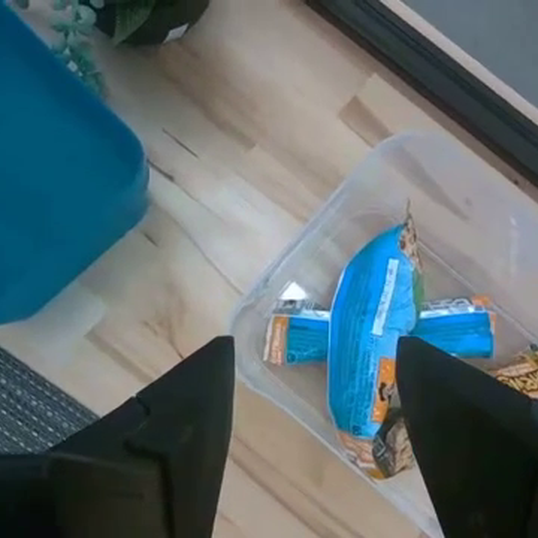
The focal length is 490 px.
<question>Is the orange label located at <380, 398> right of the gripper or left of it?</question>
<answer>Right.</answer>
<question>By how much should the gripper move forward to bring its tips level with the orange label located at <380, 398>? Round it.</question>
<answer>Roughly 10 cm.</answer>
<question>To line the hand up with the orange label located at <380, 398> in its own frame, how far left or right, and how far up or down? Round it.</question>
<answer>Right: 4 cm, down: 8 cm.</answer>
